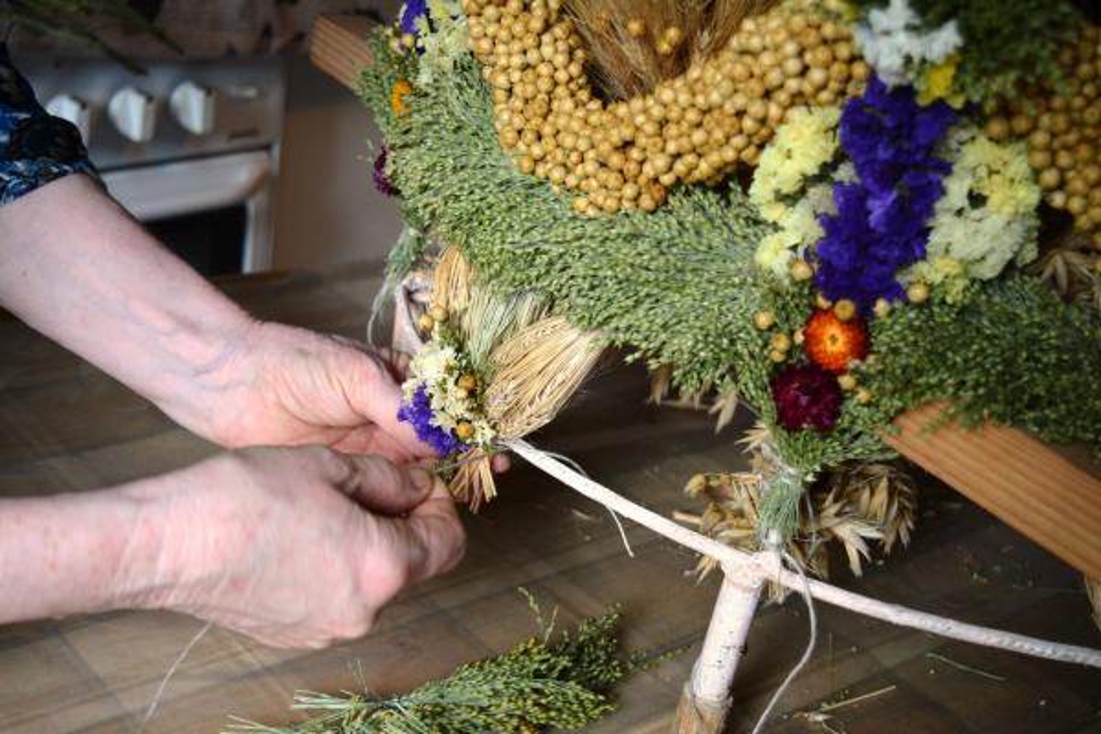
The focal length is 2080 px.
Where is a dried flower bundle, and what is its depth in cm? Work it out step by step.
Pixel: (500, 369)
Edges: (492, 498), (503, 296)
Size in the image = √((503 − 492)² + (498 − 296)²) = 202 px
Actual size ≈ 8.6 cm
Distance = focal length × actual size ÷ size in the image = 2080 × 8.6 ÷ 202 = 88.6 cm
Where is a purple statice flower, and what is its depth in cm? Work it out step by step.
Pixel: (883, 195)
Edges: (861, 312), (909, 87)
Size in the image = √((909 − 861)² + (312 − 87)²) = 230 px
Actual size ≈ 8.4 cm
Distance = focal length × actual size ÷ size in the image = 2080 × 8.4 ÷ 230 = 76.0 cm
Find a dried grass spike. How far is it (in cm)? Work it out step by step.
Pixel: (538, 375)
Edges: (494, 424), (578, 331)
Size in the image = √((578 − 494)² + (424 − 331)²) = 125 px
Actual size ≈ 5.3 cm
Distance = focal length × actual size ÷ size in the image = 2080 × 5.3 ÷ 125 = 88.2 cm
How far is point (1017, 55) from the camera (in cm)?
70.7
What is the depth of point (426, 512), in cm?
86.2
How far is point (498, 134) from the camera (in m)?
0.854
